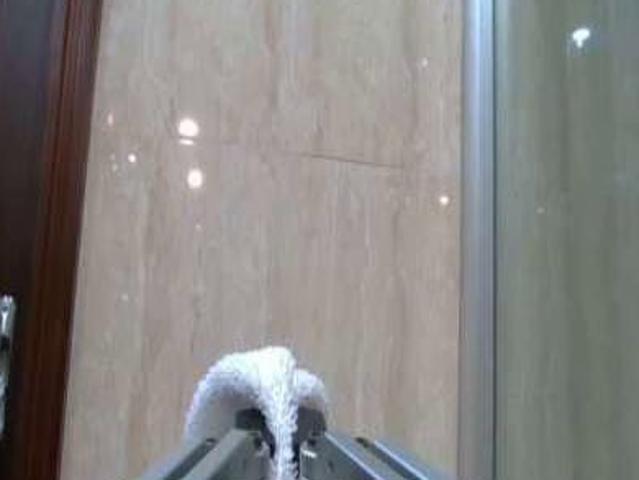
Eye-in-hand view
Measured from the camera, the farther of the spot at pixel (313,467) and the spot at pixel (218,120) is the spot at pixel (218,120).
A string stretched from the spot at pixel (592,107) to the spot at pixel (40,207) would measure twenty-nine inches.
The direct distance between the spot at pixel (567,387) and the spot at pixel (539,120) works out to eleven inches.
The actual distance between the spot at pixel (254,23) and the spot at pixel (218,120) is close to four inches.
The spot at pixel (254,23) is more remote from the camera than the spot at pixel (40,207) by four inches.
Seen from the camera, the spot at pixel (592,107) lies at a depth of thirty-one inches.
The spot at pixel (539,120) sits thirty inches from the camera.
